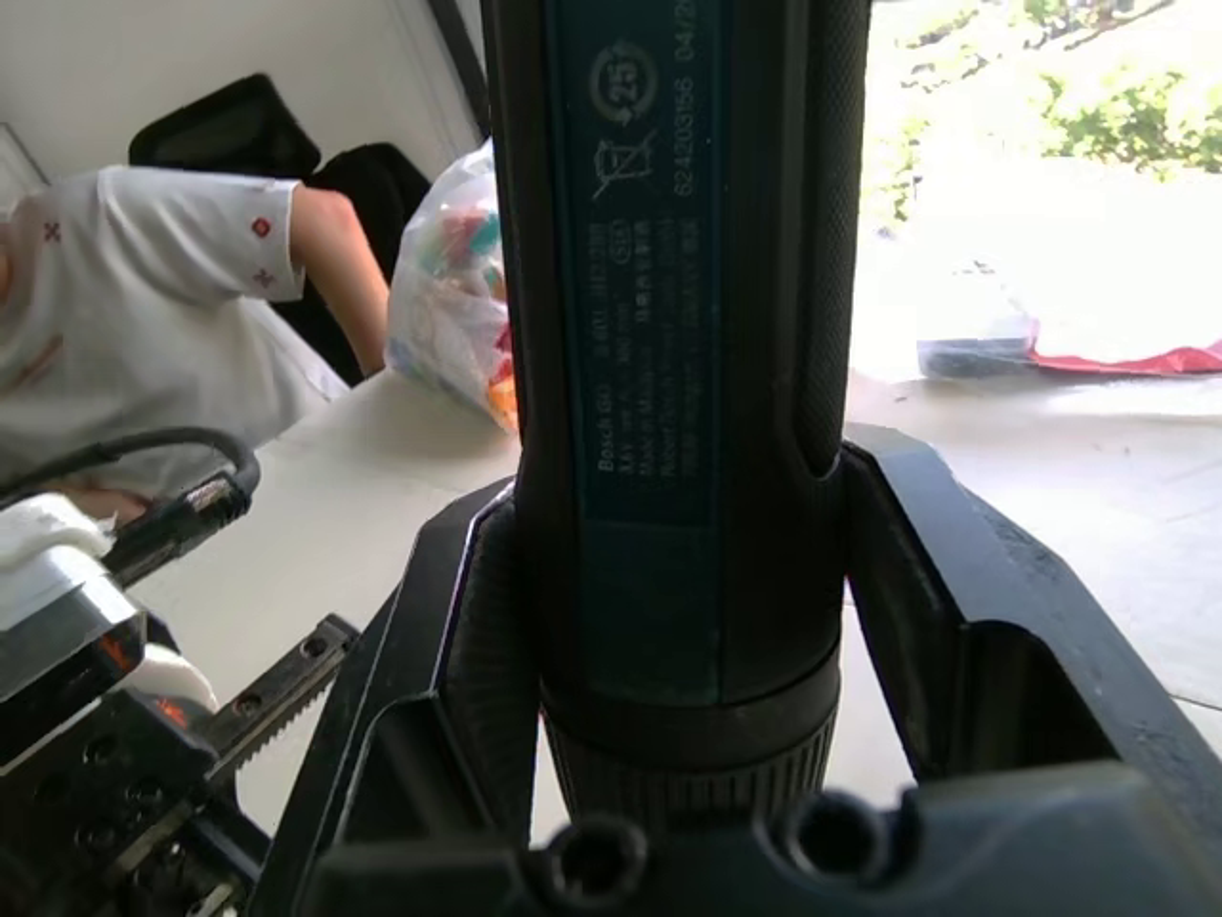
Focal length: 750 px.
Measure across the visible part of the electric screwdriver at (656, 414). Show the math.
Actual span ≈ 3.1 cm
Opposite edges: (520, 414), (842, 414)
Apparent span = 842 − 520 = 322 px
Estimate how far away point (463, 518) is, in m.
0.081
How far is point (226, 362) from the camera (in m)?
0.833
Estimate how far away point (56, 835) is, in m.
0.135
